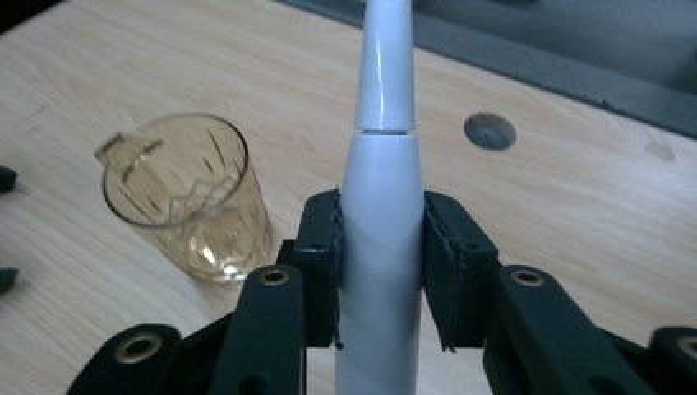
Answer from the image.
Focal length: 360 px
1. So how far is pixel (420,53) from pixel (344,260)?
(A) 77cm (B) 320cm (C) 157cm (D) 38cm
D
2. I need to know which is nearer the camera, pixel (344,260) or pixel (314,152).
(A) pixel (344,260) (B) pixel (314,152)
A
3. i need the depth for pixel (36,68)
(A) 155cm (B) 78cm (C) 20cm (D) 39cm
D
4. Could you estimate how far pixel (420,53) is from the camera?
(A) 41cm (B) 23cm
A
5. Pixel (576,92) is how far from the camera?
(A) 127cm (B) 60cm
A
6. Taking 3cm as the threshold, is pixel (482,265) beyond it from the camera?
(A) No (B) Yes
B
7. Range to pixel (569,33)?
(A) 146cm (B) 315cm
A
8. what is distance between pixel (36,68) and pixel (482,265)
(A) 102cm (B) 26cm (C) 202cm (D) 51cm
D
